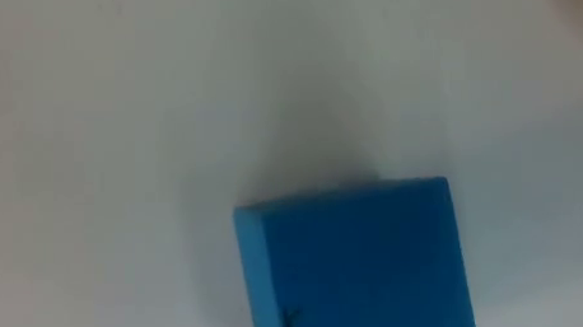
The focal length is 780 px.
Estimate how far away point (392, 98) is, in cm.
24.4
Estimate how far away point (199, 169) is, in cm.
23.1
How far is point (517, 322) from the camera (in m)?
0.251
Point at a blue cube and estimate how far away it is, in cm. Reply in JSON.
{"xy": [354, 290], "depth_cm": 18.8}
